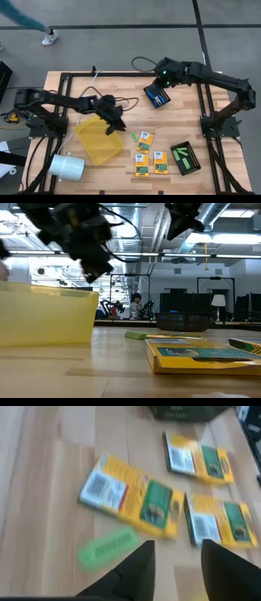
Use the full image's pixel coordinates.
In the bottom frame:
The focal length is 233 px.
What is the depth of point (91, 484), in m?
0.244
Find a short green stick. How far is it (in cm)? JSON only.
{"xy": [107, 549], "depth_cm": 23.0}
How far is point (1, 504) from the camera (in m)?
0.202
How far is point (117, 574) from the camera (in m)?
0.070
